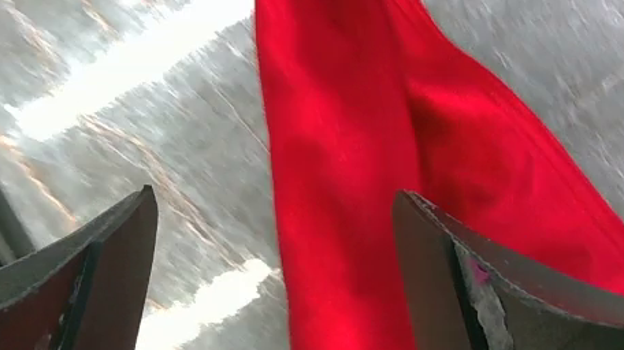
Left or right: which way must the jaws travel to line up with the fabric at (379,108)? right
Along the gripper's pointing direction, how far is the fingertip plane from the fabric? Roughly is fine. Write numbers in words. two inches
